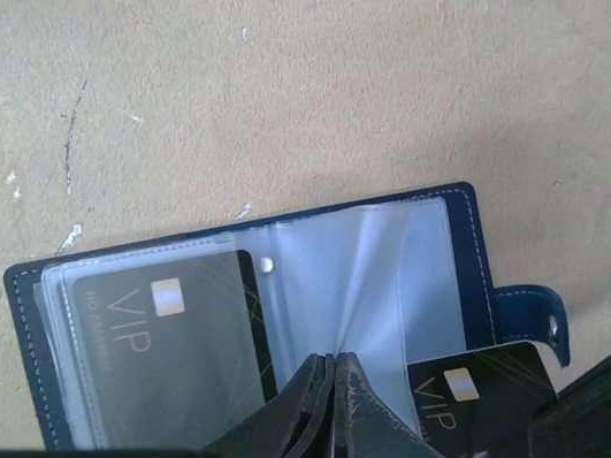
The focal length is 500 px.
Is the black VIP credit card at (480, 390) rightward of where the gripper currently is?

yes

